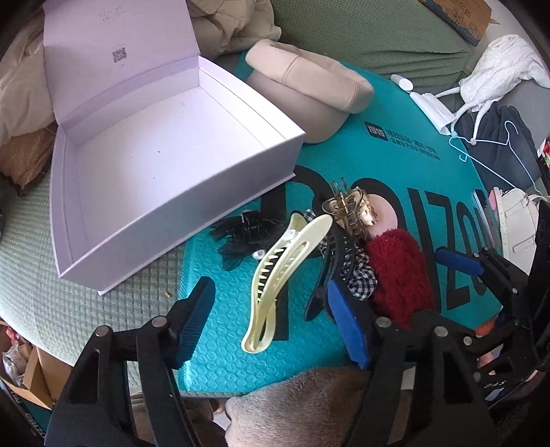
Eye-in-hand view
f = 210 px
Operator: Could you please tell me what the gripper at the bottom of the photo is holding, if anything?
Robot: Nothing; its jaws are open.
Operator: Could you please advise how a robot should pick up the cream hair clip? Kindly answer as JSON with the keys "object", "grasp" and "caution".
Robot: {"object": "cream hair clip", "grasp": "close the jaws gently across its narrow middle", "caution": "avoid bending its teeth or catching the accessories beside it"}
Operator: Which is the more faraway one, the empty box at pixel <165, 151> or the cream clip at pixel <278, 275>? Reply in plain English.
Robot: The more distant is the empty box.
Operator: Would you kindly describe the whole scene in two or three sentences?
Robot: A group of hair accessories, including a cream clip, dark clips, a gold-coloured clip and fuzzy and checked scrunchies, lies on a teal surface with dark lettering. An open, pale box with nothing in it sits beside them, and fabric items and other belongings surround the area. Black gripper jaws reach in from the bottom, and more black robotic hardware is visible on the right.
